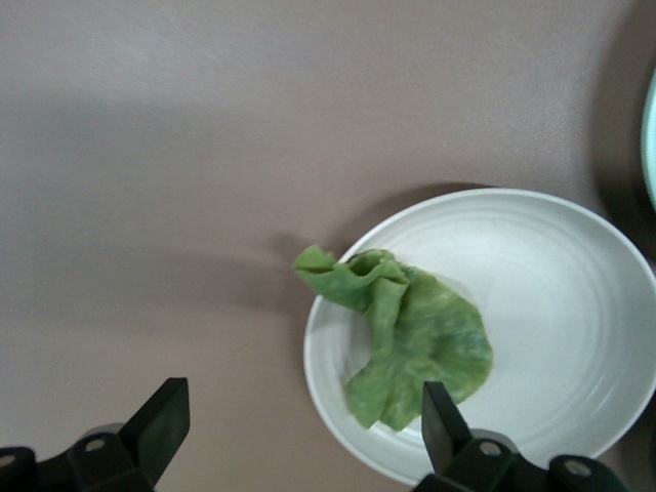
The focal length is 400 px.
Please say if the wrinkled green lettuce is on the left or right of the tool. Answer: Right.
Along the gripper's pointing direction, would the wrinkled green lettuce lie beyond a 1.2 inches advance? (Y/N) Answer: Y.
